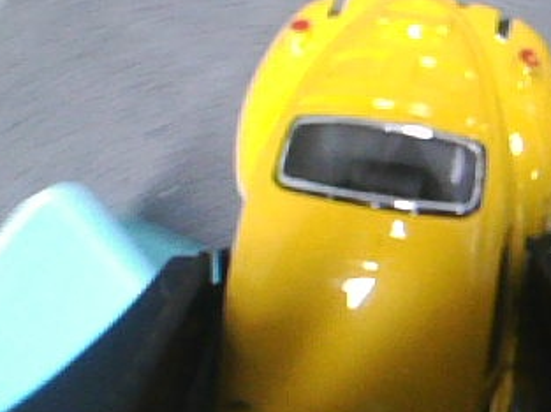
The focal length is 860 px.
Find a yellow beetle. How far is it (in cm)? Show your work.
Pixel: (398, 132)
Edge pixels: (230, 275), (514, 301)
Apparent size = √((514 - 230)² + (301 - 275)²) = 285 px
Physical size ≈ 3.8 cm
Distance from the camera = focal length · physical size / apparent size = 860 · 3.8 / 285 = 11.5 cm
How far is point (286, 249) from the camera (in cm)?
11.1
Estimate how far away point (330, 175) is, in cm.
11.4
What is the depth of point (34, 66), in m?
0.452
